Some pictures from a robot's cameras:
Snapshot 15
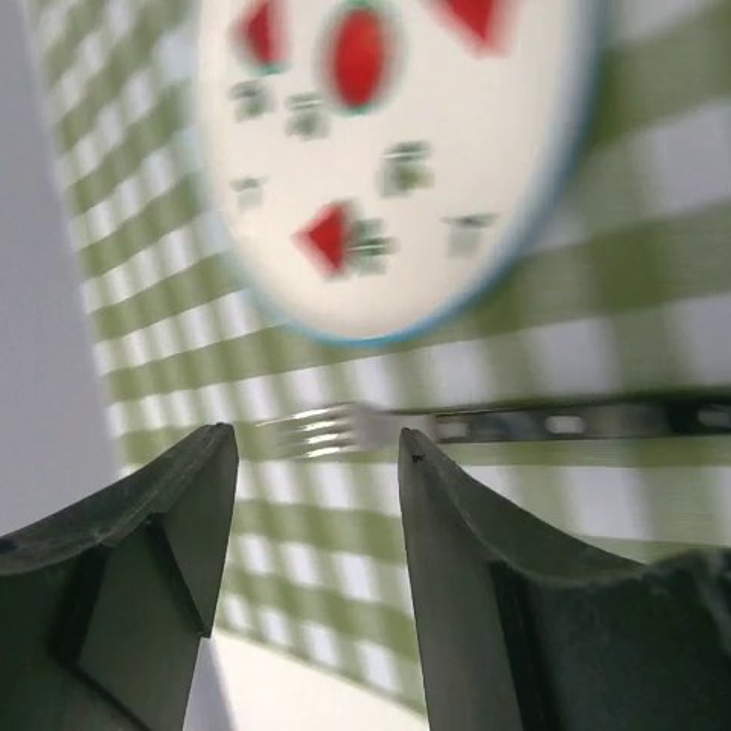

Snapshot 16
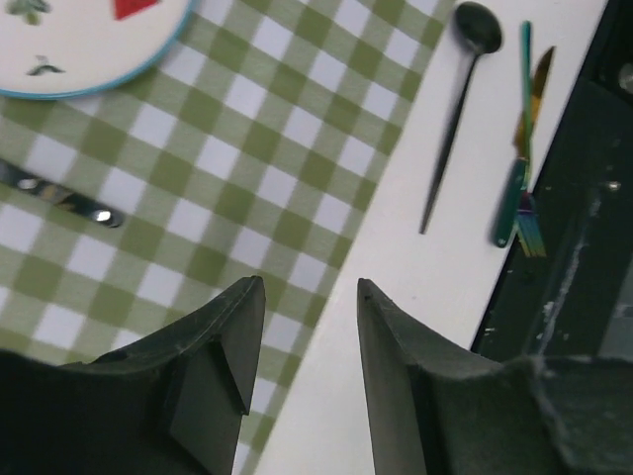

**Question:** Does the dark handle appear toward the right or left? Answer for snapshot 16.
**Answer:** Right.

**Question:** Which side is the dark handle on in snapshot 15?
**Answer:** Right.

